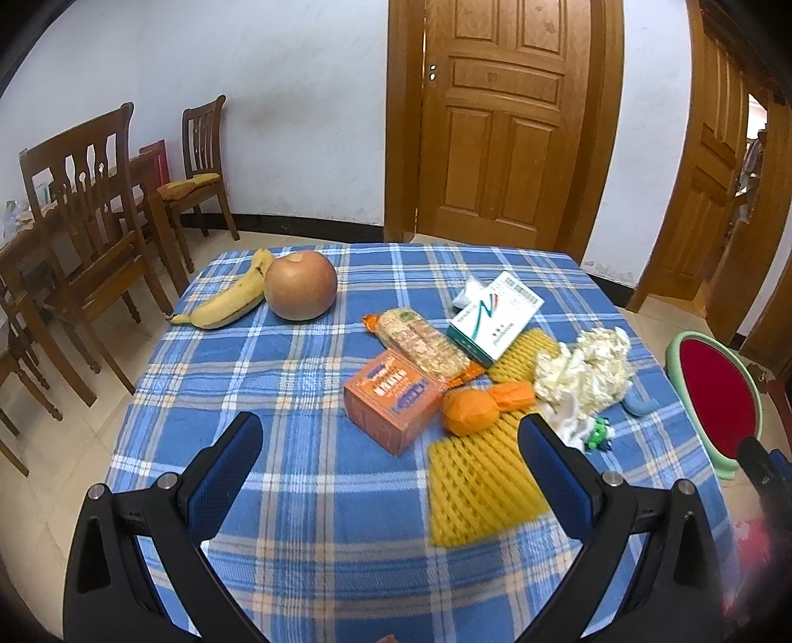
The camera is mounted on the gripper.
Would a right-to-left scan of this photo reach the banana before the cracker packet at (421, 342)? No
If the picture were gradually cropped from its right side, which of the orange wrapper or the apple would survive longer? The apple
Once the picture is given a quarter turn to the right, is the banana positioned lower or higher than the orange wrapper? Higher
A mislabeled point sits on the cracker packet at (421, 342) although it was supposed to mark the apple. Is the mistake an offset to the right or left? Right
